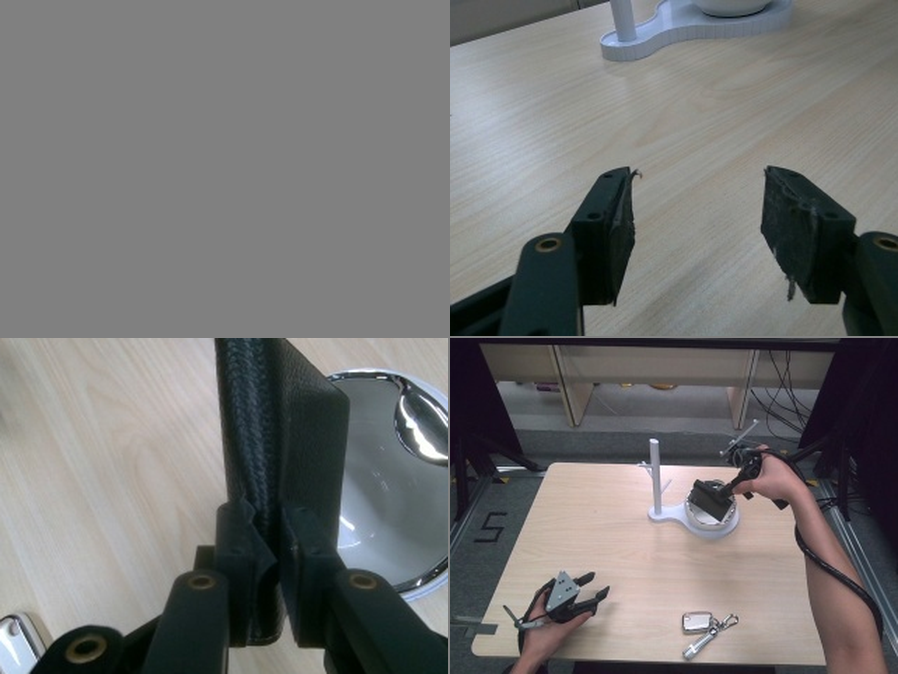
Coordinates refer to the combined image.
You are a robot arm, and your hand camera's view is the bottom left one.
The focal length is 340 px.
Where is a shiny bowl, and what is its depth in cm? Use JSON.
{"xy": [405, 497], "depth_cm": 23.5}
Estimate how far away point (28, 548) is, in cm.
30.2
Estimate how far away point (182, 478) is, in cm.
29.2
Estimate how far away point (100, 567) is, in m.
0.289
